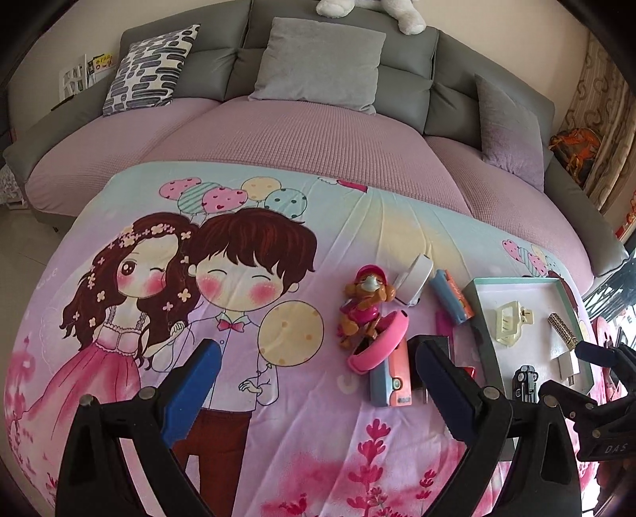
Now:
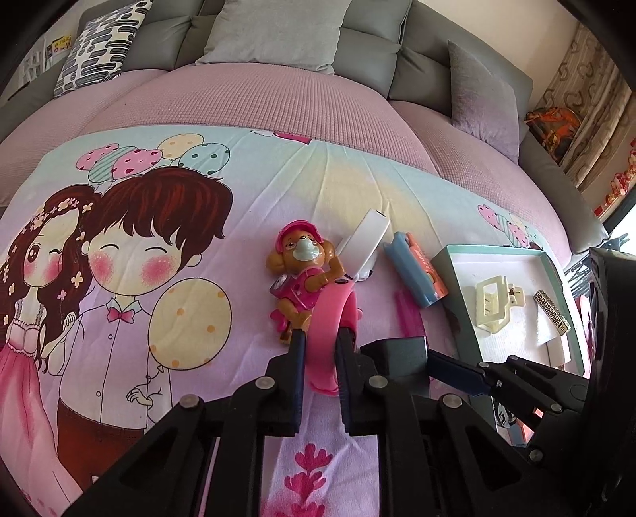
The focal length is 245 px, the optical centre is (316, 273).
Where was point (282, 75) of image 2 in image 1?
[332, 117]
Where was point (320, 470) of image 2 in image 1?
[382, 439]
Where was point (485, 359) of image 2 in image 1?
[502, 367]
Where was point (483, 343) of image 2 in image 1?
[500, 353]
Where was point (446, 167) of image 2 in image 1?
[477, 205]
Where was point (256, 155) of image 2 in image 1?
[327, 203]
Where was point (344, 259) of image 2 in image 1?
[401, 293]
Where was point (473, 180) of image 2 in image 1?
[500, 216]
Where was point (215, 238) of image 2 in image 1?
[308, 271]
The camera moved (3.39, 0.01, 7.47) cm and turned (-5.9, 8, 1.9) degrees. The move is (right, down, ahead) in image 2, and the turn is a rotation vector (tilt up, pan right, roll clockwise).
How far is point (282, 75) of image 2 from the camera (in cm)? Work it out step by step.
In image 1: (332, 117)
Lens distortion: too large to triangulate
Depth ≈ 43.4 cm
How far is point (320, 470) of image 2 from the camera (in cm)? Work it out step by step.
In image 1: (382, 439)
Lens distortion: too large to triangulate
Depth ≈ 11.7 cm
